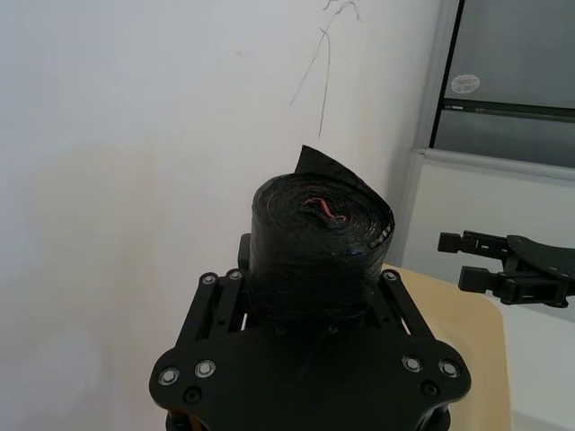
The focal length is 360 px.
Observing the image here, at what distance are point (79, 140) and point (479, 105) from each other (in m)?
1.40

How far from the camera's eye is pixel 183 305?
282mm

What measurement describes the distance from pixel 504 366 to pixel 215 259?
0.37m

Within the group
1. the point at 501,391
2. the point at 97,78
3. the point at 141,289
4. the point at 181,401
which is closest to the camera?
the point at 181,401

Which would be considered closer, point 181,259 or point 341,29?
point 181,259

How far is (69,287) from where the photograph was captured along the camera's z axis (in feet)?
0.62

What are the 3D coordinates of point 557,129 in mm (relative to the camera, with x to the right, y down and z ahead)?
(906, -292, 1170)

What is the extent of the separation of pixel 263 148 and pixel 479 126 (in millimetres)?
1232

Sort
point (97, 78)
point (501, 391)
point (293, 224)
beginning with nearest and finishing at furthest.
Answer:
point (293, 224)
point (97, 78)
point (501, 391)

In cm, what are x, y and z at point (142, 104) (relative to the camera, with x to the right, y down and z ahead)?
(-8.6, -6.7, 20.8)

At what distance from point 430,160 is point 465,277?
865 millimetres

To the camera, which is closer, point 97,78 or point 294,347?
point 294,347

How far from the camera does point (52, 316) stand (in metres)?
0.18

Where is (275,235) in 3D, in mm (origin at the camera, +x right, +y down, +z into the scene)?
(-4, 6, 118)

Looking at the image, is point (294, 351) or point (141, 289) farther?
point (141, 289)

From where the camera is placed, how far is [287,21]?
32.9 centimetres

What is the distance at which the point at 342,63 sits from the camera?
0.47 meters

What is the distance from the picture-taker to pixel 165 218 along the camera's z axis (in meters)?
0.25

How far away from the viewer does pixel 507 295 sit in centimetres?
25.0

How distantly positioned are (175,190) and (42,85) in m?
0.11

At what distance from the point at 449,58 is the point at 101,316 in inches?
56.87

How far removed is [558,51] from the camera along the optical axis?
112.4 cm

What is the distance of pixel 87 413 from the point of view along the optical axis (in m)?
0.21
